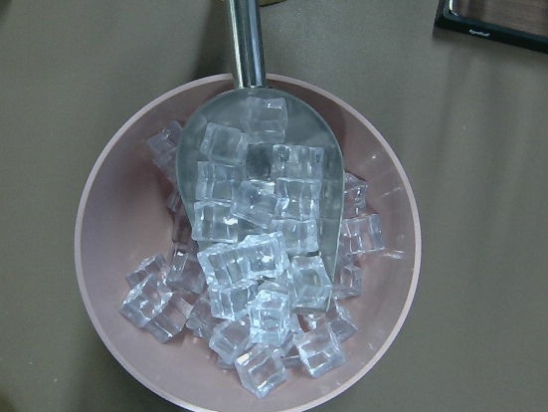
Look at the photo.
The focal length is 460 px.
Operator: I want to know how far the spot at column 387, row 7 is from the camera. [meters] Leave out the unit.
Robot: 0.369
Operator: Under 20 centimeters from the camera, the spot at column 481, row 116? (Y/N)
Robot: N.
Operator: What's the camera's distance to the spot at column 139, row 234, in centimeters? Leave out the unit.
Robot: 32.1
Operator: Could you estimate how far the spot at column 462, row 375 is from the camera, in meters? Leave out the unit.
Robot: 0.363
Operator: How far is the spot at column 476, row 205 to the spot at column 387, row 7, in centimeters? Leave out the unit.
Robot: 17.3
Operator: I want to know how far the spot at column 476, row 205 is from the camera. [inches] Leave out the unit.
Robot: 14.4
